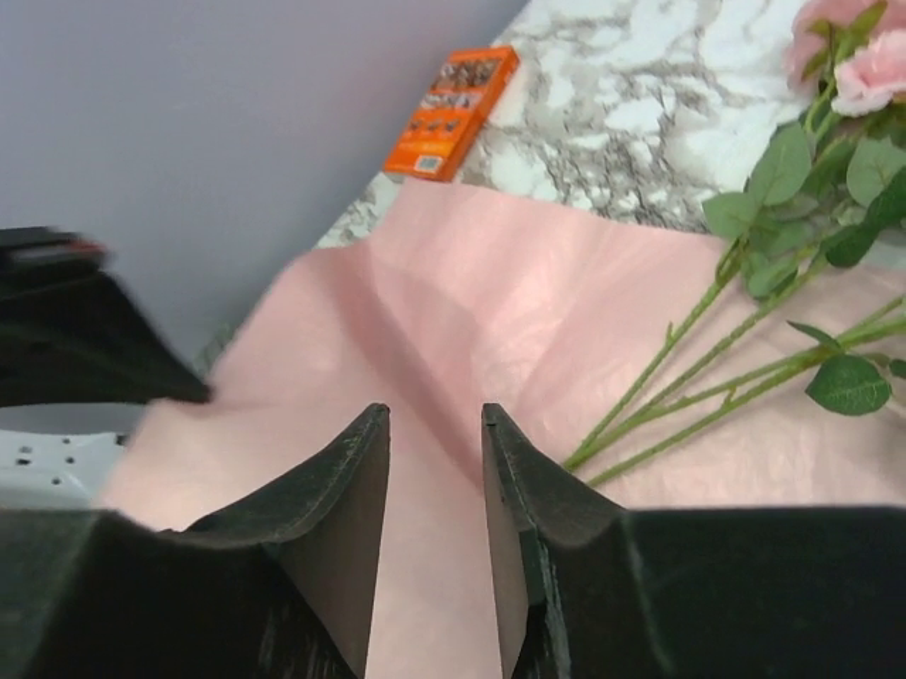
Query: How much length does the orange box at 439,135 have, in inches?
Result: Somewhere around 6.8 in.
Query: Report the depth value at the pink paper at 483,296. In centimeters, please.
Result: Roughly 50.9 cm from the viewpoint.
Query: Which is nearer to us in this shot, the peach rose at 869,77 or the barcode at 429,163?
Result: The peach rose is in front.
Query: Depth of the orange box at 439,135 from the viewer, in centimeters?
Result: Estimated at 61.3 cm.
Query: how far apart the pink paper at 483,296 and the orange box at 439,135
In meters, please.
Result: Somewhere around 0.219 m.
